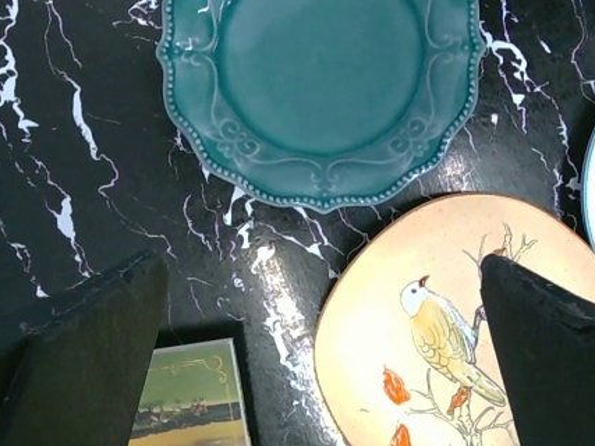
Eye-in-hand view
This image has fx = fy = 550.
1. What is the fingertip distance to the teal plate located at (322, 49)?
23.9 cm
